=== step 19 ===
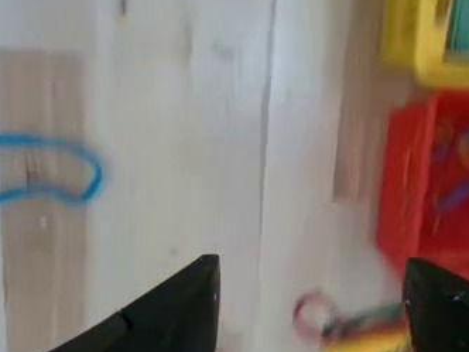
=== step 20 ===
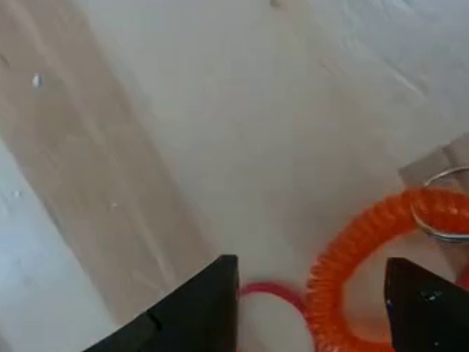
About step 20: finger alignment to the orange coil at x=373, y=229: 1.5 cm to the right; 0.9 cm up
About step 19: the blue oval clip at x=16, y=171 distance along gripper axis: 11.3 cm
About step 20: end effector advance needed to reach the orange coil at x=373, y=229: 0.6 cm
